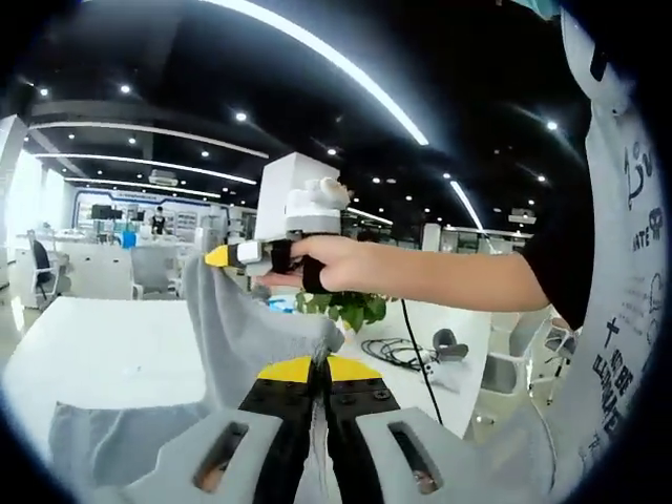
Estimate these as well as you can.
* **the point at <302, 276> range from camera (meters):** 0.3
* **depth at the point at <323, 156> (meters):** 3.9
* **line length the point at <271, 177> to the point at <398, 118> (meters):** 2.7
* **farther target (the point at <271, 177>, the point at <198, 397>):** point at <271, 177>
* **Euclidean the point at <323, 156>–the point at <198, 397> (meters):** 4.2
